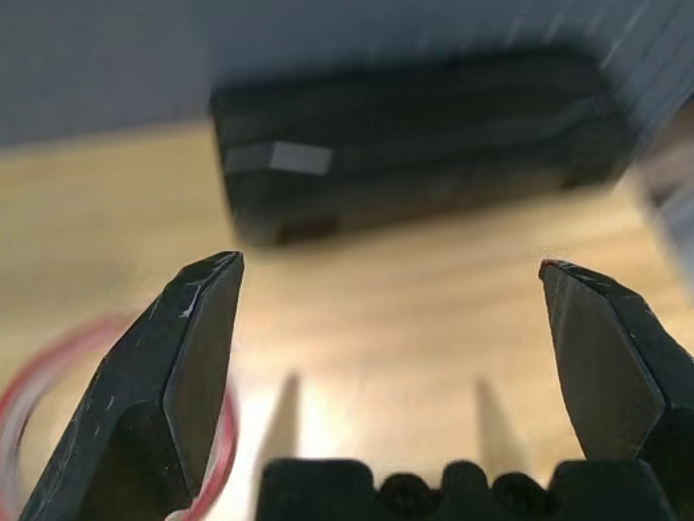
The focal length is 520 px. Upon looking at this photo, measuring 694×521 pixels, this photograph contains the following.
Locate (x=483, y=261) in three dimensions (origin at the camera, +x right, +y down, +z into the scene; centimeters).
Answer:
(6.3, 0.0, 24.2)

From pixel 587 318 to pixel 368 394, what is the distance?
121mm

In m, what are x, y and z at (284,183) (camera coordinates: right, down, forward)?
(-0.025, -0.032, 0.214)

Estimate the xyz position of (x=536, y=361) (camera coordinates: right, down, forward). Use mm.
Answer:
(80, 43, 222)

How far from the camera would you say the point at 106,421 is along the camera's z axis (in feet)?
0.240

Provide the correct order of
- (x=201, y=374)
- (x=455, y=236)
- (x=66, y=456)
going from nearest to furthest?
(x=66, y=456), (x=201, y=374), (x=455, y=236)

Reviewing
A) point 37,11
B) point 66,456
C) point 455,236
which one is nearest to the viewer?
point 66,456

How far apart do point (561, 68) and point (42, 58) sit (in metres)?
0.235

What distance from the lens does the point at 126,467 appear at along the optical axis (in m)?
0.074

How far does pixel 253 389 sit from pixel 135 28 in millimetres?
154

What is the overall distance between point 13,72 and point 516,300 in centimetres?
23.4

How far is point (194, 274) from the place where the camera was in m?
0.110

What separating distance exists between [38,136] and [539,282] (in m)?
0.243

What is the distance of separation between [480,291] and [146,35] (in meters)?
0.180

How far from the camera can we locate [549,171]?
237mm

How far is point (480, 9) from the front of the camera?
0.808 ft

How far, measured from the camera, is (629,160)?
25.2 centimetres

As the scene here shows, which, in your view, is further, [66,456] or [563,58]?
[563,58]

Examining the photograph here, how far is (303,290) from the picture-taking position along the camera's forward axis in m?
0.231

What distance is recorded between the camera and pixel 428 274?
23.7cm

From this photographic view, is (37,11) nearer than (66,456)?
No

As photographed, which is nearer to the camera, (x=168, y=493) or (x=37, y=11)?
(x=168, y=493)

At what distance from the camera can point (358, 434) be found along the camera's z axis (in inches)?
8.08
